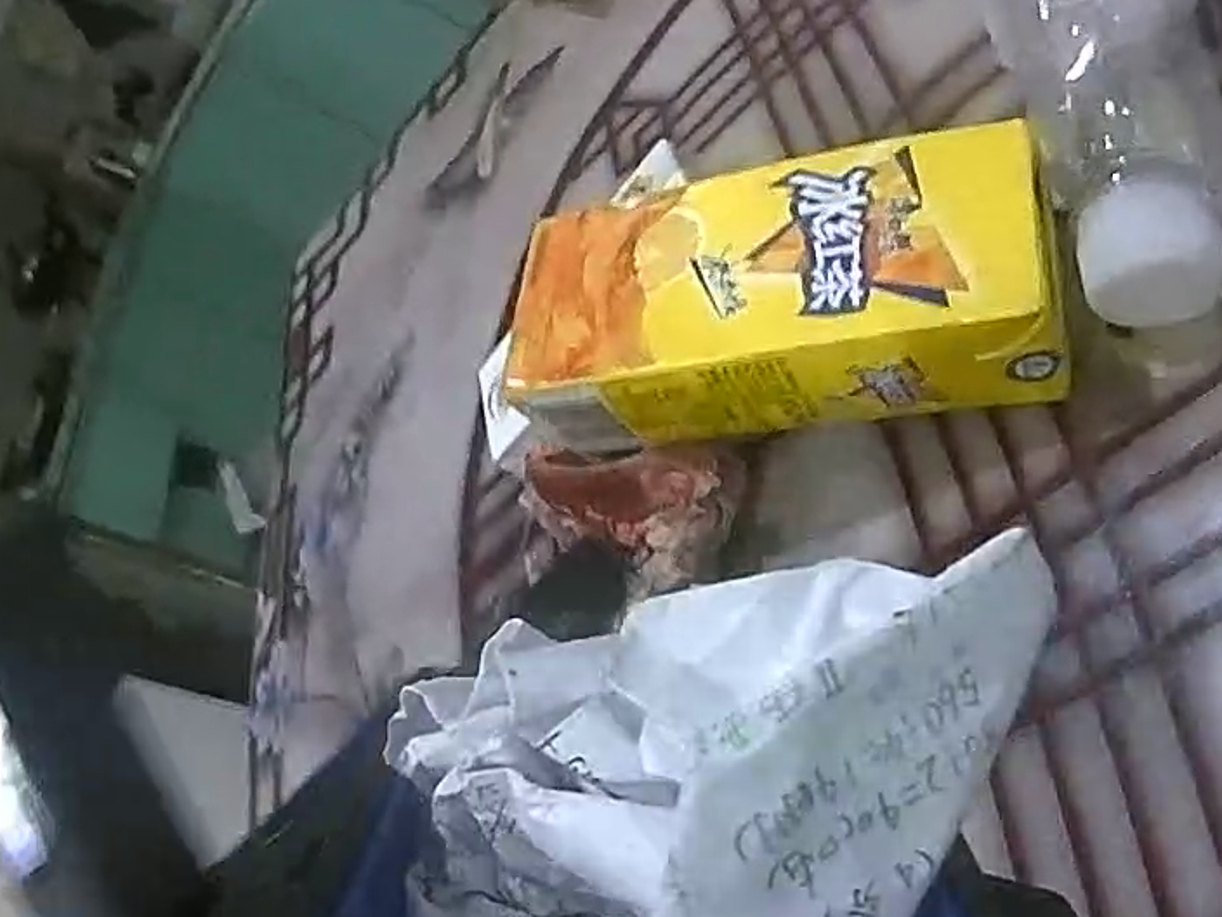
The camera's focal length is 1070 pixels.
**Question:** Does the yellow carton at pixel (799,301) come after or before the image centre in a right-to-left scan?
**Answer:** Before

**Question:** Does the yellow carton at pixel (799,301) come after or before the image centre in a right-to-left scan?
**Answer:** Before

